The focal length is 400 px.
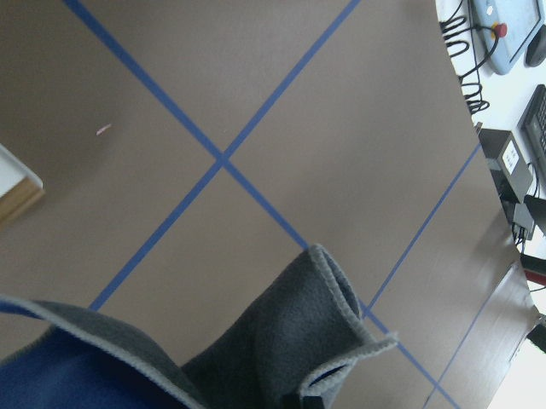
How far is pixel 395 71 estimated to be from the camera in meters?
0.572

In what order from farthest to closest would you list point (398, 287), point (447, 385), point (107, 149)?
point (447, 385), point (398, 287), point (107, 149)

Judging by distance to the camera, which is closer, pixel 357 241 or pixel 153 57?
pixel 153 57

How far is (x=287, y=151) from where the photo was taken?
489 millimetres

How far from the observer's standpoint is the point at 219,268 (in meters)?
0.472

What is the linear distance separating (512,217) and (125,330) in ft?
3.711

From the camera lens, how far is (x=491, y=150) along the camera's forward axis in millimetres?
917

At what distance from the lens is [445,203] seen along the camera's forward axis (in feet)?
2.440

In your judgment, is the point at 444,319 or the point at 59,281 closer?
the point at 59,281

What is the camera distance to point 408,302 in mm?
750

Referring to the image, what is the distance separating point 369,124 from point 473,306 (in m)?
0.610

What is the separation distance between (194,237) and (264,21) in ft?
0.811

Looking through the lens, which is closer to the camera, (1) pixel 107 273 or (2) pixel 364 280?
(1) pixel 107 273

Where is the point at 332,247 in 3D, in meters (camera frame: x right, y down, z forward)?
(0.086, 0.060, 0.583)

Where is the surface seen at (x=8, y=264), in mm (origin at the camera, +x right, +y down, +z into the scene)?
(-227, 50, 339)

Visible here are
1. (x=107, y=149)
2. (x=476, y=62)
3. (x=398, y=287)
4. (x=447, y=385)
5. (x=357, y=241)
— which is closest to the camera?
(x=107, y=149)

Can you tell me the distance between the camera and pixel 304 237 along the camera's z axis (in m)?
0.543

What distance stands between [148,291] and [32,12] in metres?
0.274

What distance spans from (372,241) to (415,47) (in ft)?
0.988

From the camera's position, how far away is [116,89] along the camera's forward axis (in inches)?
14.03

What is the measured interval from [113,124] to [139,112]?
1.06 inches

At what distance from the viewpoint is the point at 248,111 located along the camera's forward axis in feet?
1.454

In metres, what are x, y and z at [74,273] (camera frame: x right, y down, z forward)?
(-0.187, 0.063, 0.373)
